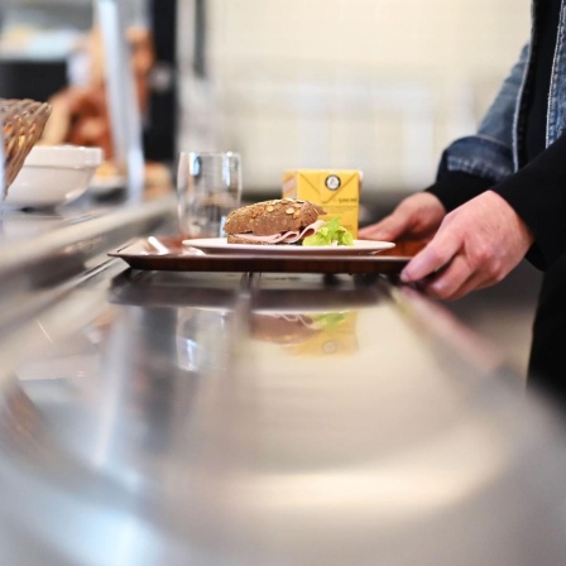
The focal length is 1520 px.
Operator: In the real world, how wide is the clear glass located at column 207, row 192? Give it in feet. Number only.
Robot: 0.3
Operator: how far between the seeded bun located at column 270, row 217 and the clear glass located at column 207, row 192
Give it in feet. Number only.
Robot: 1.5
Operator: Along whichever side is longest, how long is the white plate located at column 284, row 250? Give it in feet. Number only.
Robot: 0.7
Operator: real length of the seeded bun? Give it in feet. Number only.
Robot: 0.3
